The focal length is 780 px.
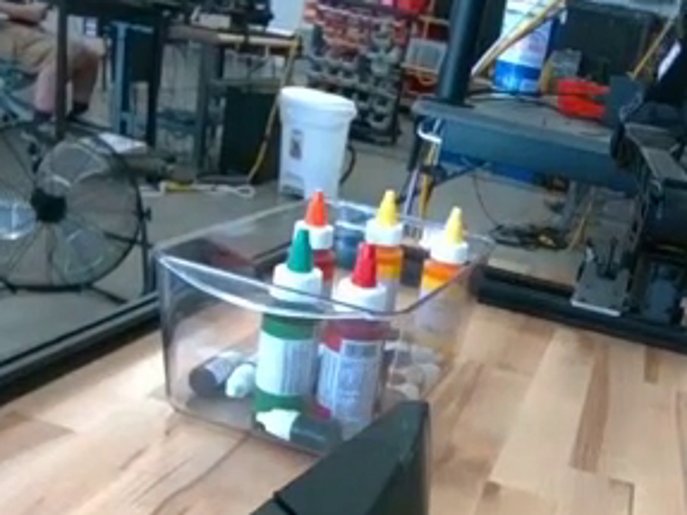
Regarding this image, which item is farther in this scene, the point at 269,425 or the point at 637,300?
the point at 637,300

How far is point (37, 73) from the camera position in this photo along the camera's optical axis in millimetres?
4021

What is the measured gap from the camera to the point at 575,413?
502 mm

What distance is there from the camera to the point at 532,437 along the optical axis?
461 mm

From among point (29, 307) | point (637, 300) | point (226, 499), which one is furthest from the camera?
point (29, 307)

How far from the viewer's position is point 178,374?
46.4cm

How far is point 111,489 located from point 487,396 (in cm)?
24.5

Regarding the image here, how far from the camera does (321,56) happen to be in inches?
172.70

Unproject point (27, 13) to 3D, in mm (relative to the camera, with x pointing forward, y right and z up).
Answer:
(3951, -1398, 1103)

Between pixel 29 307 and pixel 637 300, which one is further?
pixel 29 307

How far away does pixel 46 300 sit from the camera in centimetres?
273.8

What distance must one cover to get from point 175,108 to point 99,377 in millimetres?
3852

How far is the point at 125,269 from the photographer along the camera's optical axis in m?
3.041

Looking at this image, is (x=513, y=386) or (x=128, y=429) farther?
(x=513, y=386)

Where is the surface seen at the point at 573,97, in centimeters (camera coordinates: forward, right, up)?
(144.2, 43.7, 30.7)

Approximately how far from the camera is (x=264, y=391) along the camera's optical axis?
0.433m

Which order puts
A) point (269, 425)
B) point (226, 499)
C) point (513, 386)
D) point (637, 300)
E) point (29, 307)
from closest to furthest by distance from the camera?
point (226, 499), point (269, 425), point (513, 386), point (637, 300), point (29, 307)

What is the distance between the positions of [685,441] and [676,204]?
257 mm

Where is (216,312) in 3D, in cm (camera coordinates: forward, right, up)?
(44.3, -6.6, -3.1)

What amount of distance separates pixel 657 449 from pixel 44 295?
102.39 inches

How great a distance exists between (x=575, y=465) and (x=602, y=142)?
0.756 m

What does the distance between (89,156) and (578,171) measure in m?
2.139

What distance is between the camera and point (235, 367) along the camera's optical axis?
1.469 ft
